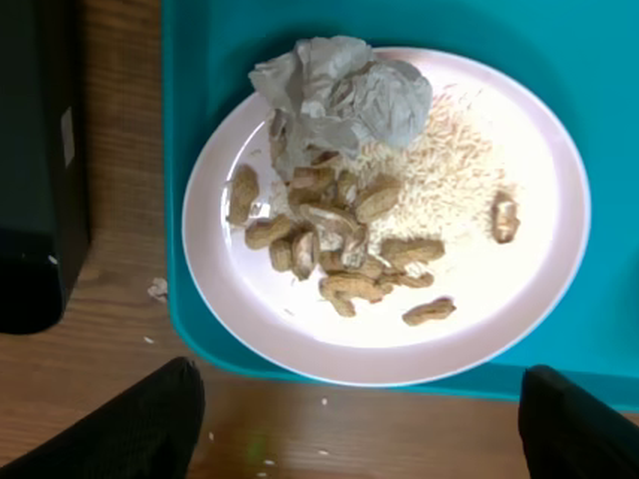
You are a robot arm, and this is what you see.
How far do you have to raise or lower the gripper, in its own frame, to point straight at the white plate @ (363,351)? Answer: Down: 12.3 cm
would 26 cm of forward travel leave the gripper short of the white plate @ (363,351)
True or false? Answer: False
